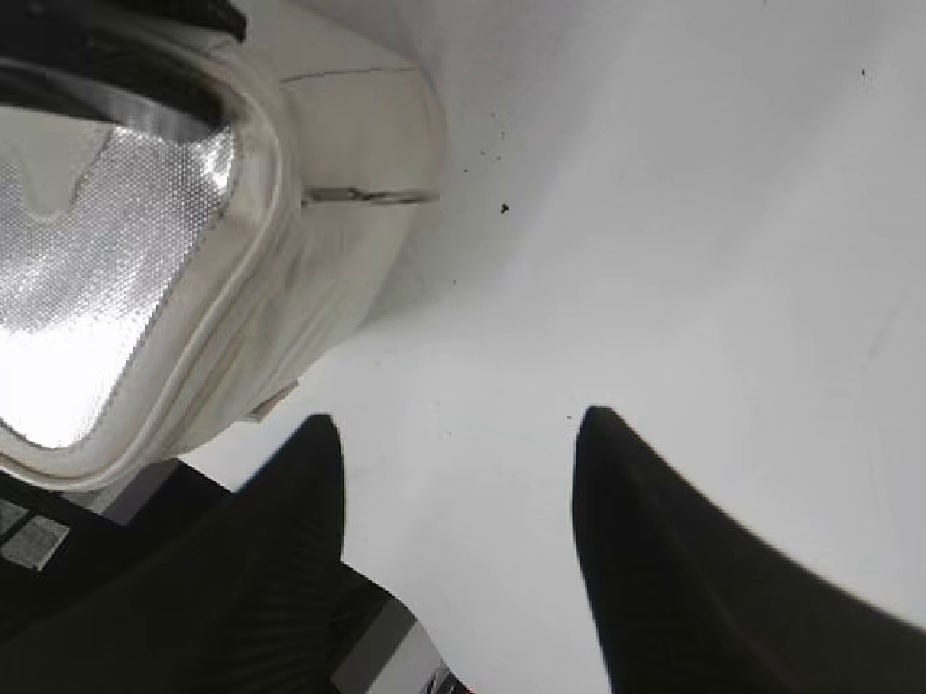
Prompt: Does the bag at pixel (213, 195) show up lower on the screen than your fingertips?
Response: no

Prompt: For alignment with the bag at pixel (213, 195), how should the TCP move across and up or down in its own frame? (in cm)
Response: 5.6 left / 3.1 up

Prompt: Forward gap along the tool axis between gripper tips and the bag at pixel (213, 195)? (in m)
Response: 0.064

